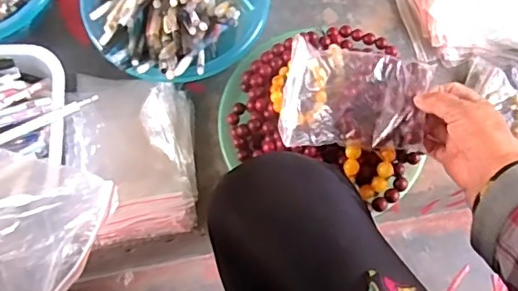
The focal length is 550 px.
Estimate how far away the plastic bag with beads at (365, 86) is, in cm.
57.4
